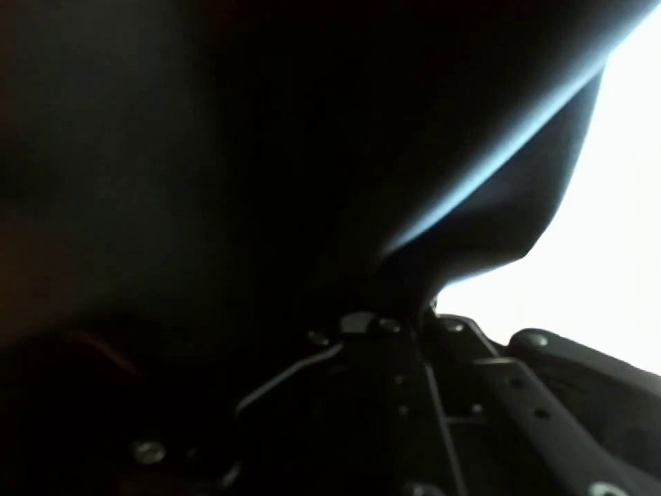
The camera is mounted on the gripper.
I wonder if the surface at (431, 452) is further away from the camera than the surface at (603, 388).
No.
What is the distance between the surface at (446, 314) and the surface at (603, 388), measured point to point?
3.9 cm.
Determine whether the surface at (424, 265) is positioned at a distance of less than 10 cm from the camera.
No.
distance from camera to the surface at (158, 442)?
8.5 cm.
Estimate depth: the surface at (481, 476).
8.4 cm.
